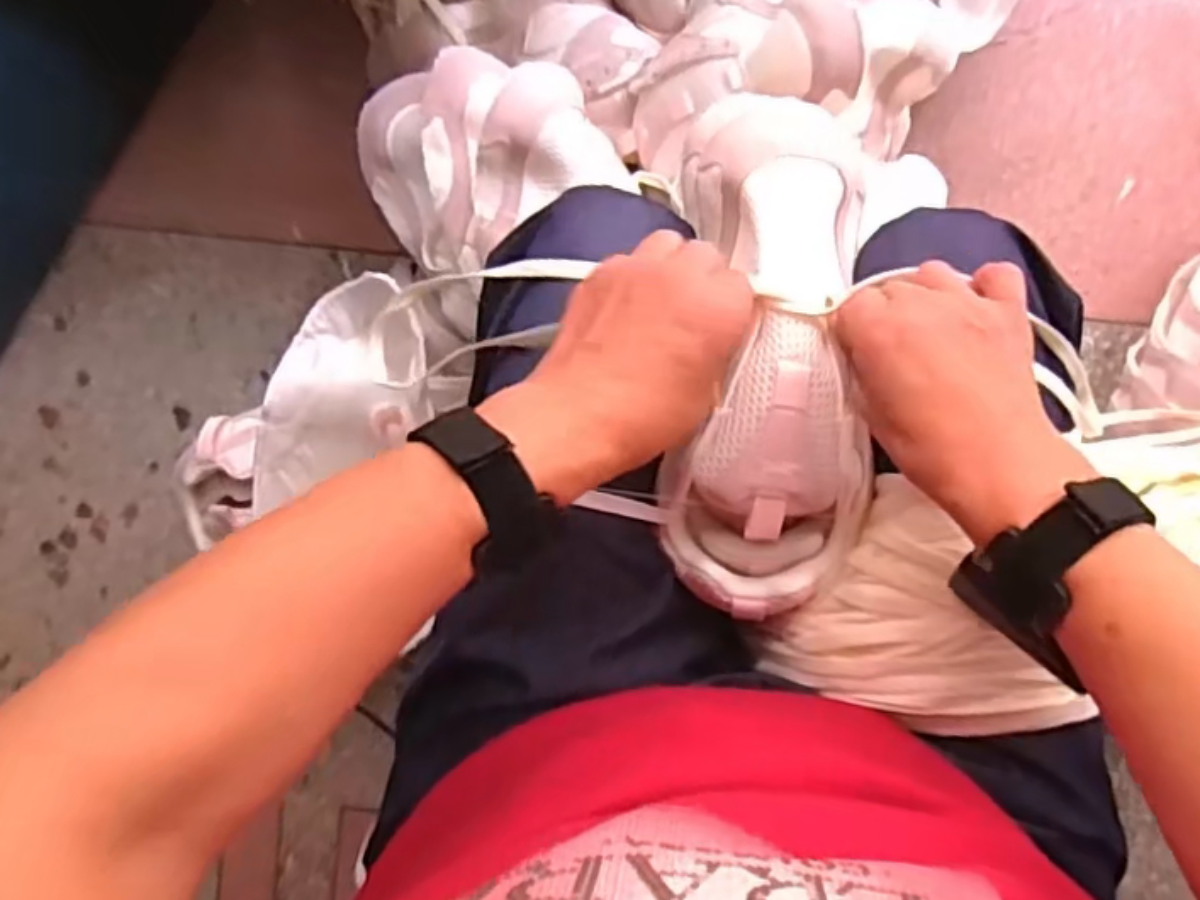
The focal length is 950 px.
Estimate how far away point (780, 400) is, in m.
0.424
